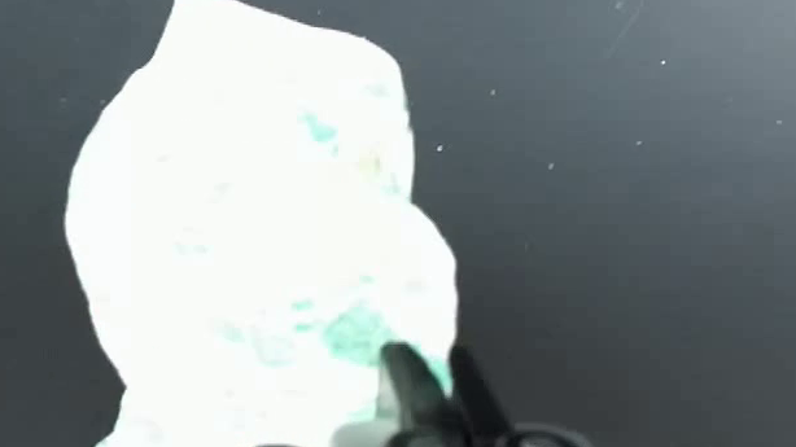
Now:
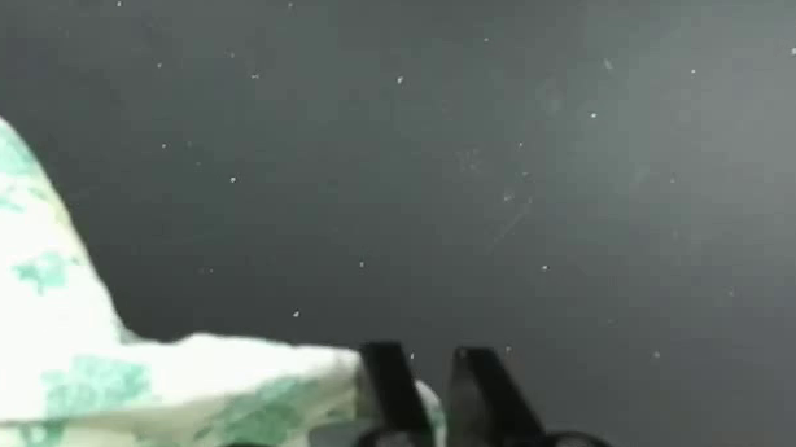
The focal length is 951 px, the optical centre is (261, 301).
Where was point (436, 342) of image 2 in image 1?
[572, 149]
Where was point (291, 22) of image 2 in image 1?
out of view
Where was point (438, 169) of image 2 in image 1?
out of view
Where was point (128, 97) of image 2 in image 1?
out of view
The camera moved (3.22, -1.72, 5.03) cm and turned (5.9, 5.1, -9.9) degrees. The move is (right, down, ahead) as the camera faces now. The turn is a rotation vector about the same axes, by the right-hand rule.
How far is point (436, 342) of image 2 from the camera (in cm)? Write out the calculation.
In image 1: (572, 149)
Lens distortion: small
Corrected for the turn = (572, 149) rotated by (-5.9, -5.1, 9.9) degrees = (491, 297)
Parallax in x = 491 − 436 = 55 px
Pixels from centre = 491 − 261 = 230 px
Depth = (focal length × move right − pixels from centre × move ahead) / parallax = (951 × 3.22 − 230 × 5.03) / 55 = (3062.22 − 1156.9) / 55 = 1905.32 / 55 = 34.6 cm
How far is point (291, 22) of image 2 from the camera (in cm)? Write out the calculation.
In image 1: out of view, so can't triangulate
Estimated depth ≈ 35.7 cm
